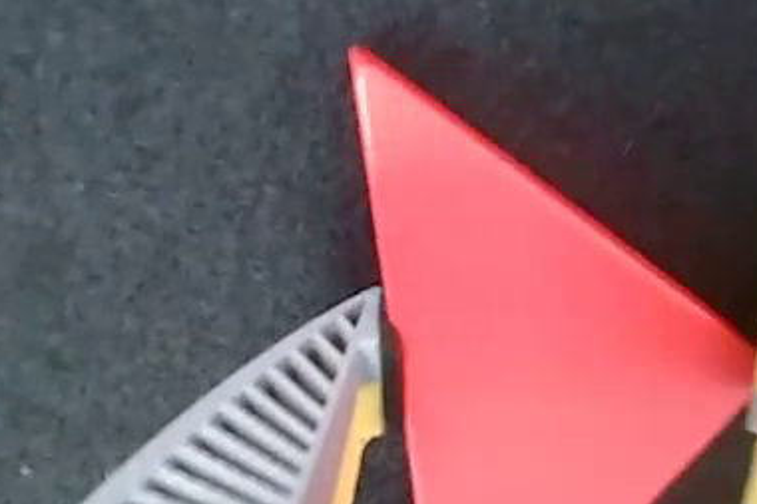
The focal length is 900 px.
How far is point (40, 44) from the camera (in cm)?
9.7
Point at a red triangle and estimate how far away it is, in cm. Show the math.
Pixel: (526, 331)
Endpoints: (400, 362), (715, 312)
Size in pixels = √((715 − 400)² + (362 − 312)²) = 319 px
Actual size ≈ 4.0 cm
Distance from the camera = focal length × actual size ÷ size in pixels = 900 × 4.0 ÷ 319 = 11.3 cm
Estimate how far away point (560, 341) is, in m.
0.114
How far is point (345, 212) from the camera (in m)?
0.106
